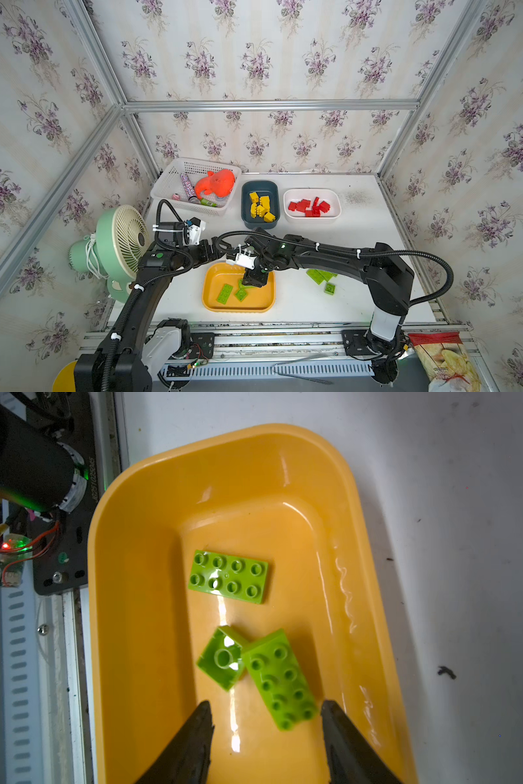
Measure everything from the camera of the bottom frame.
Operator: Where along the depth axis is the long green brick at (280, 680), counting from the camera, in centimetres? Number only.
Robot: 14.9
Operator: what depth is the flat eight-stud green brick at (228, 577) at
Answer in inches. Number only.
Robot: 7.0
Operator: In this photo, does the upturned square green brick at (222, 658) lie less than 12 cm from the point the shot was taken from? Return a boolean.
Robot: False
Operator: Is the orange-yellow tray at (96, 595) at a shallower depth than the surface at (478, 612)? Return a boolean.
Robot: True
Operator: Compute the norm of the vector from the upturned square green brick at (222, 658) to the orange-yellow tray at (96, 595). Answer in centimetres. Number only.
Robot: 9.1
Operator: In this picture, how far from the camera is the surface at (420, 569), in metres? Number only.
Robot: 0.166
